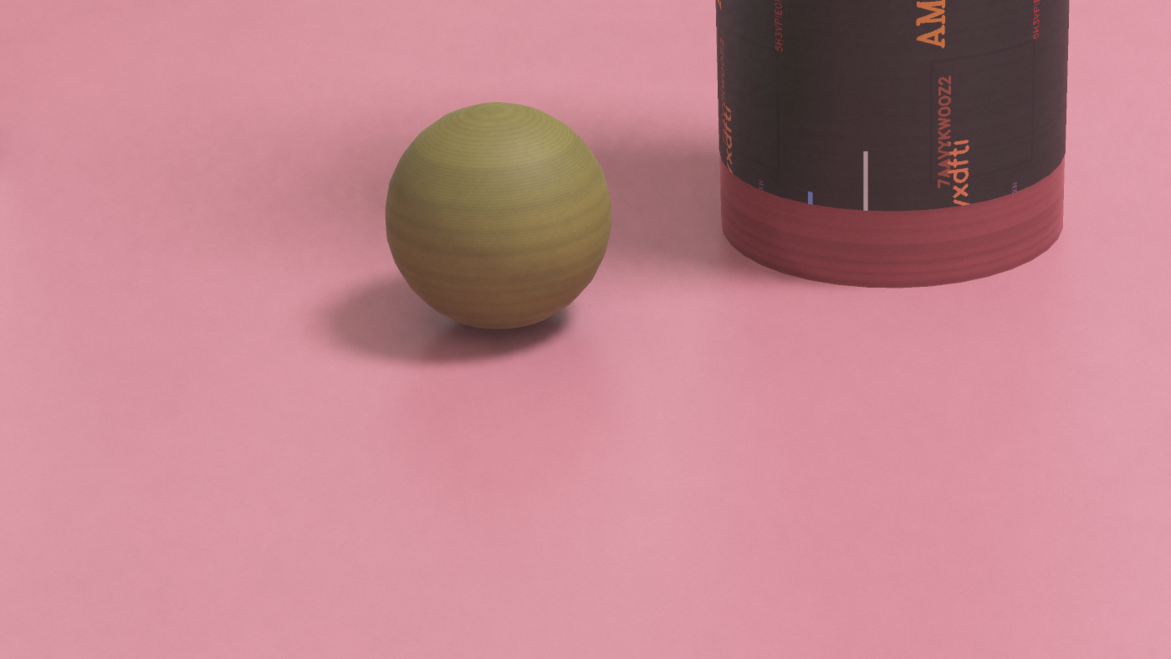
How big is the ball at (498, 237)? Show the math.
Real size: about 3.9 cm
Edge pixels: (498, 102), (498, 329)
Size in pixels = 329 - 102 = 227 px
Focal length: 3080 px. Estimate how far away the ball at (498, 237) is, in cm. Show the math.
Depth = focal length * real size / size in pixels = 3080 * 3.9 / 227 = 52.9 cm
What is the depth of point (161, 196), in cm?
61.0
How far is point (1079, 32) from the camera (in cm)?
67.8
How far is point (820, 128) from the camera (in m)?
0.546
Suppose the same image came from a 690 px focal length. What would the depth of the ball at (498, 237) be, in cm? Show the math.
Depth = focal length * real size / size in pixels = 690 * 3.9 / 227 = 11.9 cm
